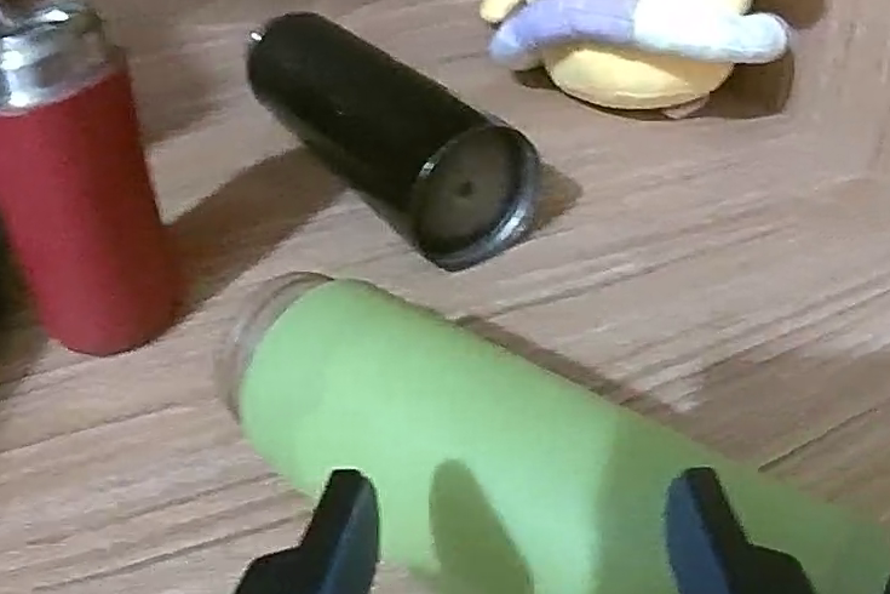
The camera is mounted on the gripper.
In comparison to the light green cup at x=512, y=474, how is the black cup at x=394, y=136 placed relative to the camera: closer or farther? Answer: Farther.
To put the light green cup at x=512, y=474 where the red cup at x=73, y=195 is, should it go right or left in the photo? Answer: Left.
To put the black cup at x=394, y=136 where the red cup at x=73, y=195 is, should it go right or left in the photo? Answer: Left.
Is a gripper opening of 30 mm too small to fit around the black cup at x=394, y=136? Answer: Yes.
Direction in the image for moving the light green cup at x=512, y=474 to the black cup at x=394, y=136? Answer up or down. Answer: Up.
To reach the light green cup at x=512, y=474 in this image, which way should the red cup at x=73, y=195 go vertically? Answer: Down.
